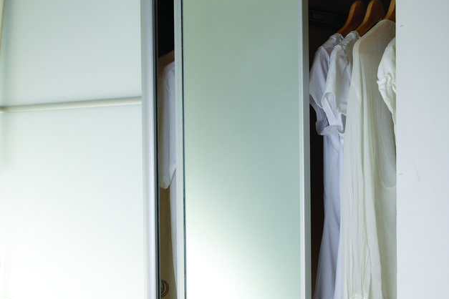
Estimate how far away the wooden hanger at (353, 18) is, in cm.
189.9
